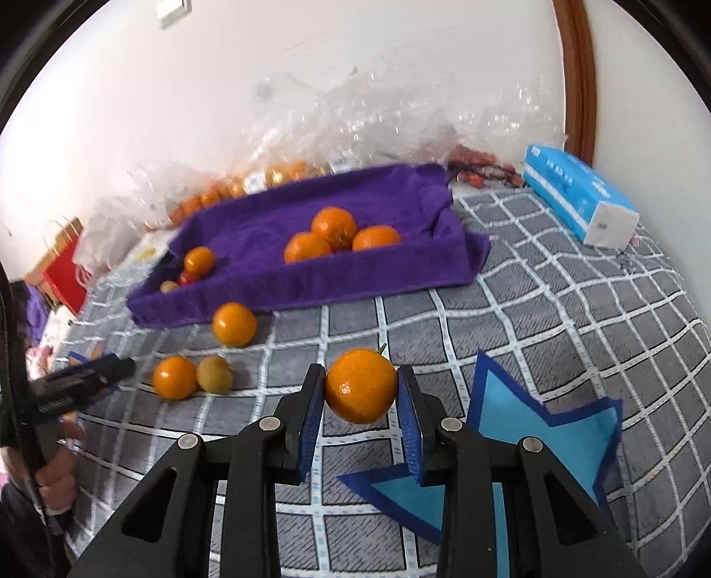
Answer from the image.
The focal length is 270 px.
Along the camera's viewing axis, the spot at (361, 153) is 36.5 centimeters out.
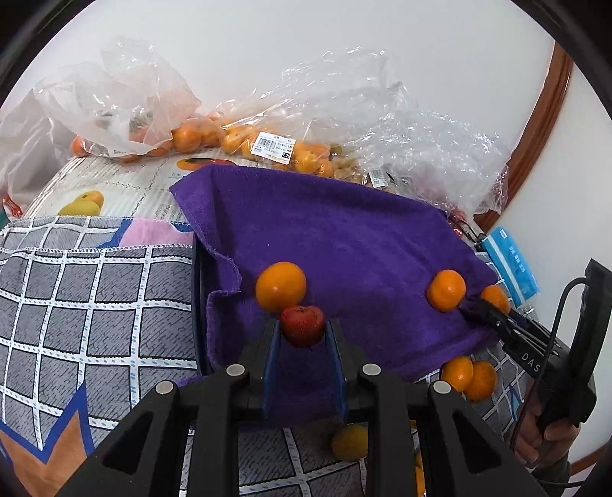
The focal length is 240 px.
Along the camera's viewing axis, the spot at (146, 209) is 18.0 centimeters out.
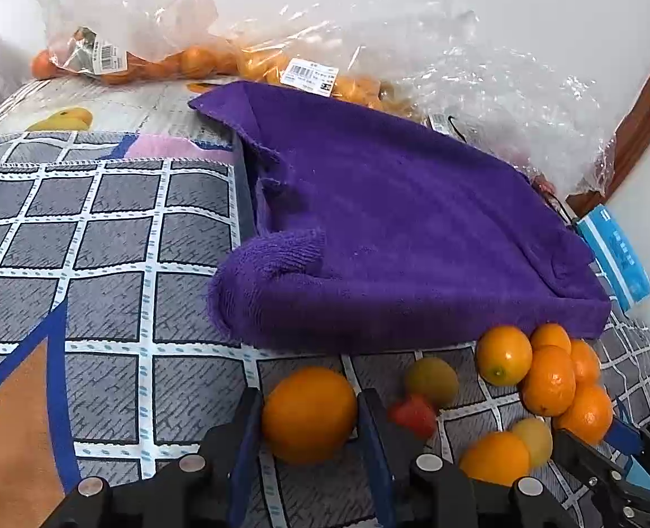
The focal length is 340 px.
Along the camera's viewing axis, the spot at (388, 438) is 8.2 centimeters out.
